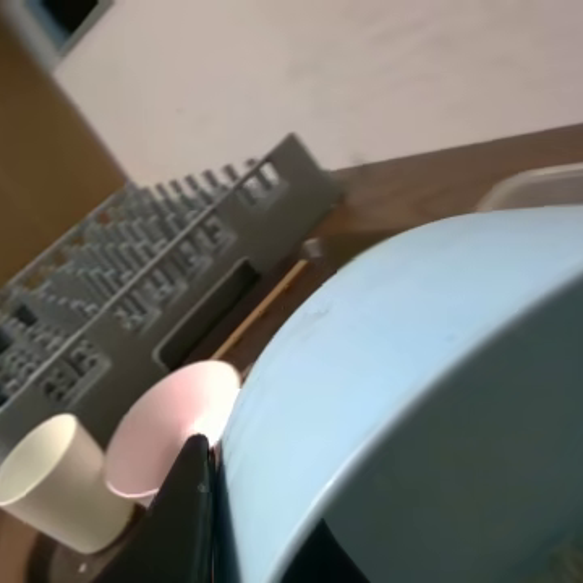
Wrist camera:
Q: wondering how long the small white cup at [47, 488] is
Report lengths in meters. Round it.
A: 0.10
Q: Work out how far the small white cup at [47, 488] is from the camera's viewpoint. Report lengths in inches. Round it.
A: 14
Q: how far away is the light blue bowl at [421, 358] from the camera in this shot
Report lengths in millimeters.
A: 62
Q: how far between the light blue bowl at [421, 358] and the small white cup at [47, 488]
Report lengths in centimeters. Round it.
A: 34
